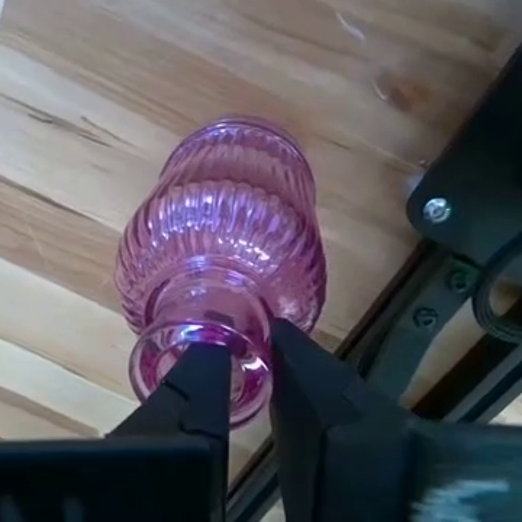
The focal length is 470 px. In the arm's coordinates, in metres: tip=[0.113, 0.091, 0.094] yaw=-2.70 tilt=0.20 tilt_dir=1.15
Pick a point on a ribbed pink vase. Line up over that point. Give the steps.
Ribbed pink vase: pixel (222, 268)
Going straight down, the gripper lands at: (246, 341)
Error right in the image ≈ -0.007 m
Error up in the image ≈ 0.013 m
Image right, in the arm's axes = (cos(yaw), sin(yaw)) = (cos(-2.70), sin(-2.70)) = (-0.904, -0.427)
Image up, in the arm's axes = (-sin(yaw), cos(yaw)) = (0.427, -0.904)
Move = error right · image right + error up · image up = -0.007 · (-0.904, -0.427) + 0.013 · (0.427, -0.904) = (0.012, -0.009) m
New position = tip + move = (0.113, 0.091) + (0.012, -0.009) = (0.125, 0.082) m
Length of the move = √(0.012² + (-0.009)²) = 0.015 m
Lined up before moving (within 0.02 m)? 0.015 < 0.02, so yes
